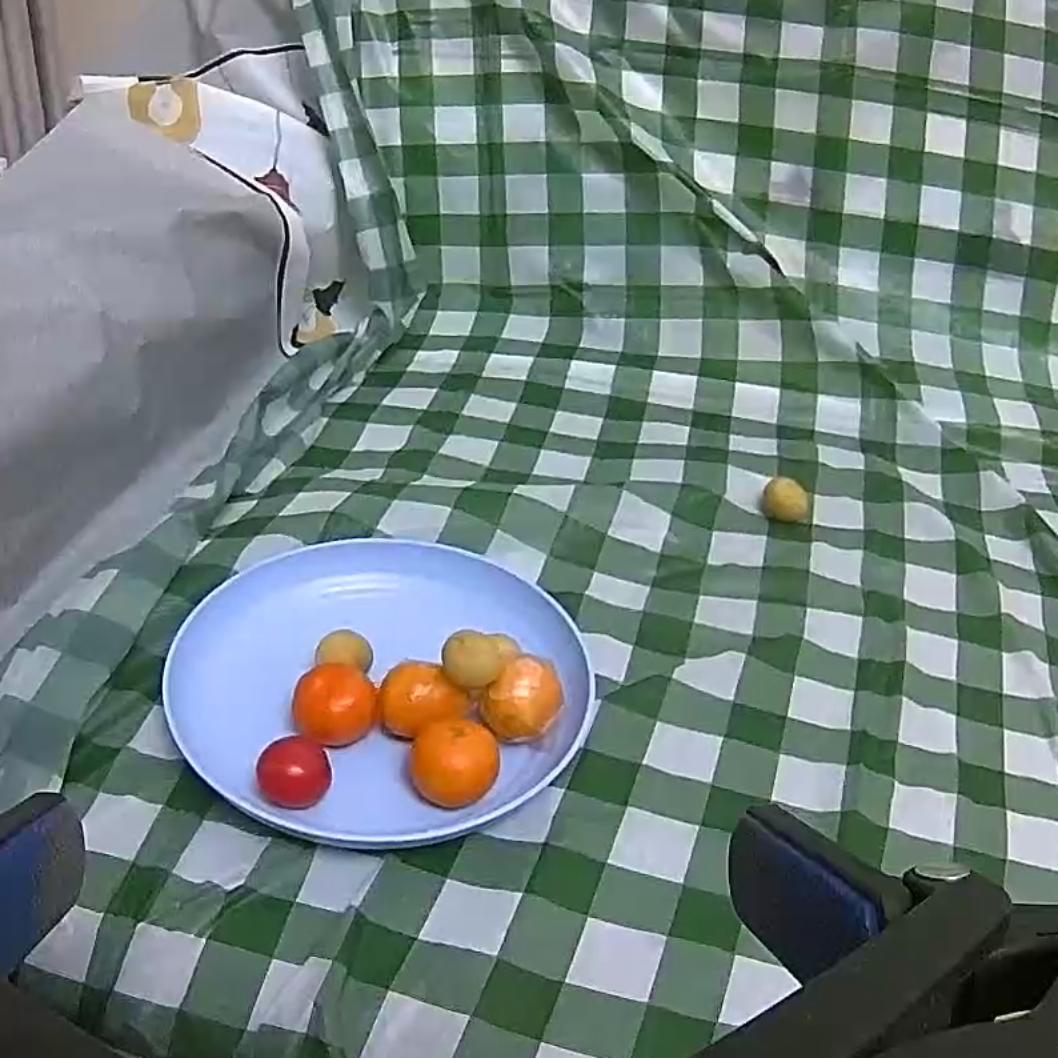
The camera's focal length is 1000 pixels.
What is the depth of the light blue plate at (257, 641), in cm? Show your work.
Actual span ≈ 19.7 cm
Edges: (163, 701), (596, 686)
Span in pixels = √((596 − 163)² + (701 − 686)²) = 433 px
Distance = focal length × actual span ÷ span in pixels = 1000 × 19.7 ÷ 433 = 45.5 cm
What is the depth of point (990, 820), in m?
0.398
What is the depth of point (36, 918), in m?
0.108
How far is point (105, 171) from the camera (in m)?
0.622
